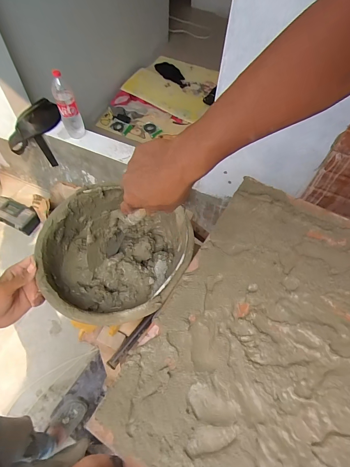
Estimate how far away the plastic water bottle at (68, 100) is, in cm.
129.3
